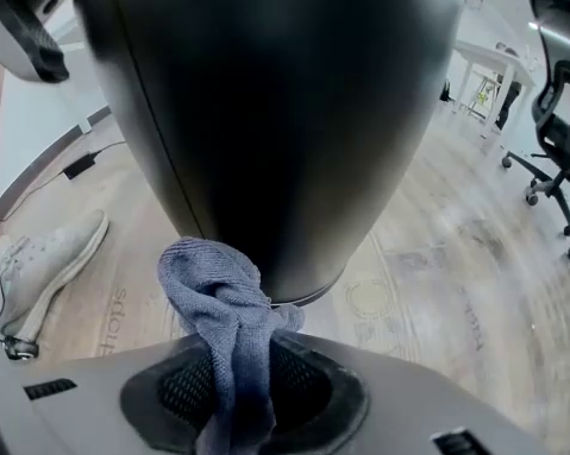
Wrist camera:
Give me the depth of the blue-grey cloth seen at (220, 298). Tell me briefly.
Close to 8.7 centimetres.
the depth at the spot at (187, 297)? Answer in a sentence.
It's 8.0 centimetres away.
In this picture, how far from the camera is the spot at (357, 313)? Tell me briefly.
About 19.6 centimetres from the camera.
What's the distance to the spot at (131, 204) from the camera position? Answer in a sentence.
Its depth is about 28.3 centimetres.
Tell me: the spot at (389, 227) or the spot at (251, 289), which is nearer the camera? Tell me briefly.
Going with the spot at (251, 289).
